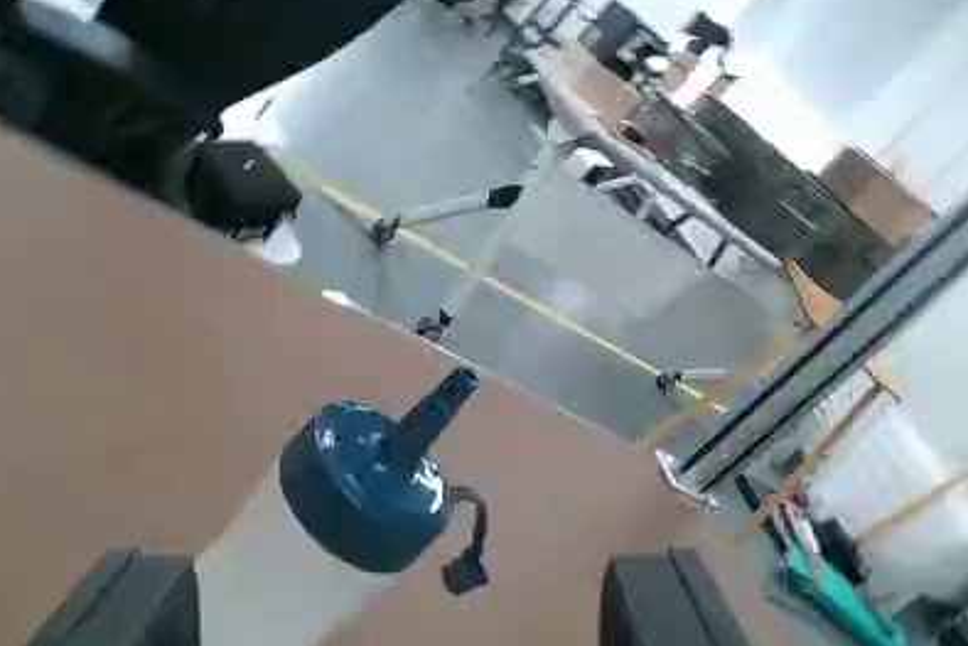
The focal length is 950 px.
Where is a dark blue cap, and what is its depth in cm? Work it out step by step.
Position in the image: (364, 485)
Edge pixels: (373, 411), (413, 561)
Apparent size = √((413 - 373)² + (561 - 411)²) = 155 px
True size ≈ 4.8 cm
Depth = focal length × true size / apparent size = 950 × 4.8 / 155 = 29.4 cm
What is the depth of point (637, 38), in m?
2.553
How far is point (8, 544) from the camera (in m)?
0.374
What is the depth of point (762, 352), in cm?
322.5
